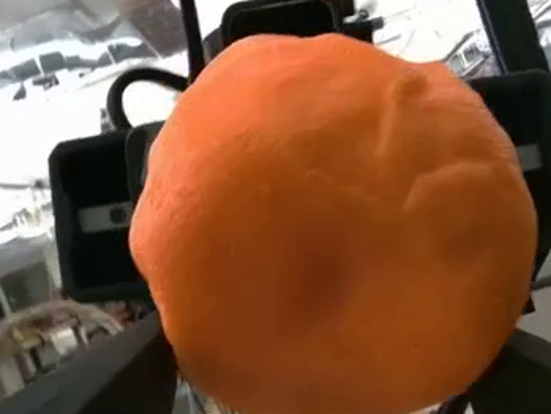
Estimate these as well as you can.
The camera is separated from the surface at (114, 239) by 18.0 centimetres.
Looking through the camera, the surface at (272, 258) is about 8.0 centimetres away.
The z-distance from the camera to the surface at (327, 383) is 8.4 centimetres.
